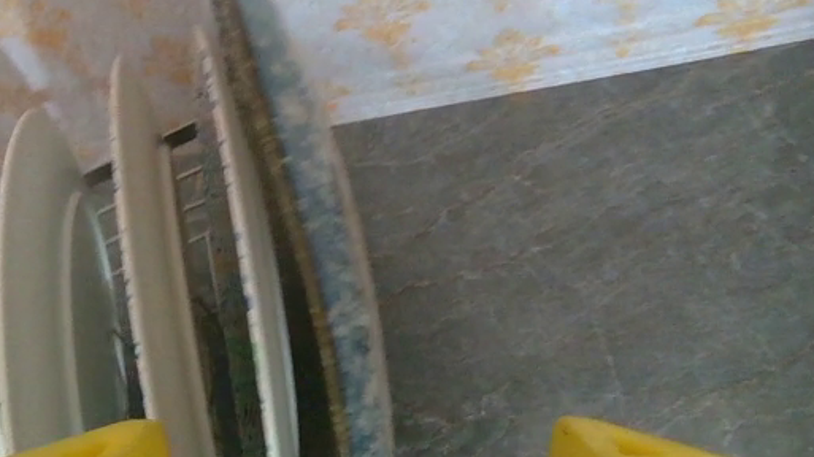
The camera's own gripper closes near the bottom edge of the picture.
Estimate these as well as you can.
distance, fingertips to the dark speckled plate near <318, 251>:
2.2 inches
